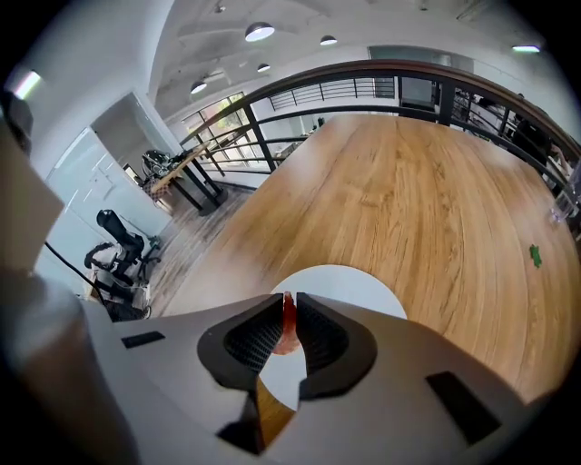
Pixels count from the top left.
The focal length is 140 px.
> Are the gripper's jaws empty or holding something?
The jaws are holding a small reddish object.
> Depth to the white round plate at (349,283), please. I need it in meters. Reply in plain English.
0.13 meters.
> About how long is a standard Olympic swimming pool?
An Olympic swimming pool is 50 metres long.
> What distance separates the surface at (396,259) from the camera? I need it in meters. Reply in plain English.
That's 0.13 meters.
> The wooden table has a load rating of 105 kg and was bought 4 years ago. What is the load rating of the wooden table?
The wooden table's load rating is 105 kg.
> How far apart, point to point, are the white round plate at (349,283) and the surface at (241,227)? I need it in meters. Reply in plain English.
0.19 meters
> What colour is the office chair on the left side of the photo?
Black
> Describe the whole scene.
A gripper is held over a wooden table, with a small reddish item between its dark jaws and a round plate beneath it. Behind the table is a dark railing, and the room looks like a bright office with lamps hanging from the ceiling. An office chair and another table stand off to the left.
